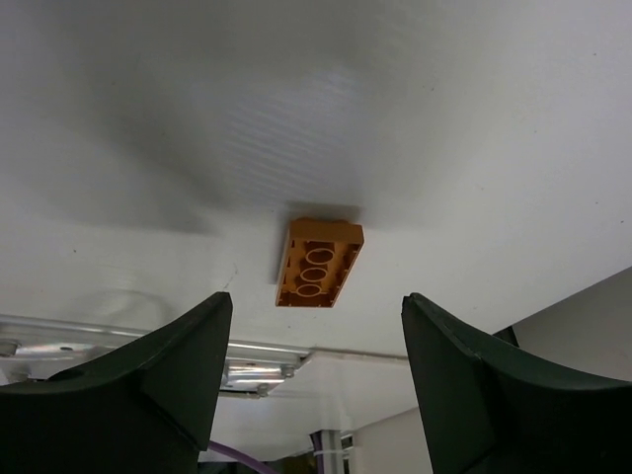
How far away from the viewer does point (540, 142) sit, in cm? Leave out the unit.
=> 14.1
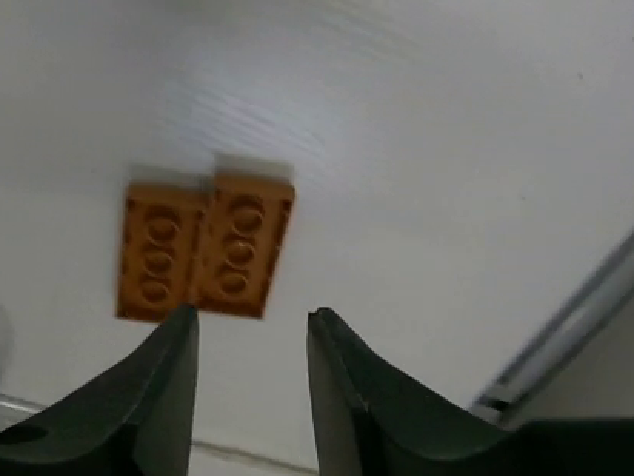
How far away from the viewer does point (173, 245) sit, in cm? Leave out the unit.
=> 24.0
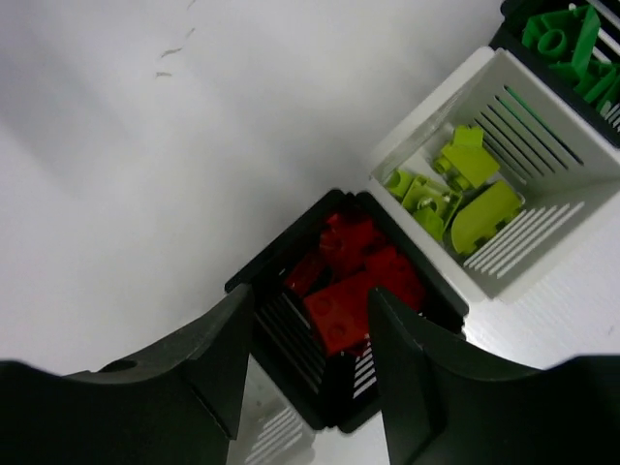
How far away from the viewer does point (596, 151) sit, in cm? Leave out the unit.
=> 15.5
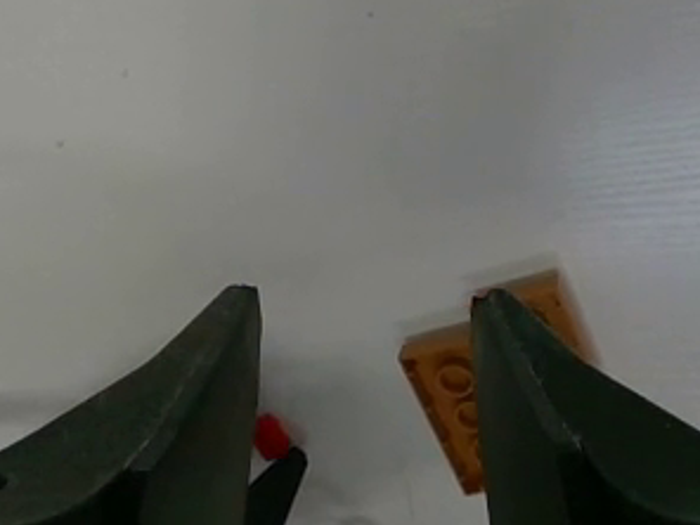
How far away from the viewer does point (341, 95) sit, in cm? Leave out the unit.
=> 30.2
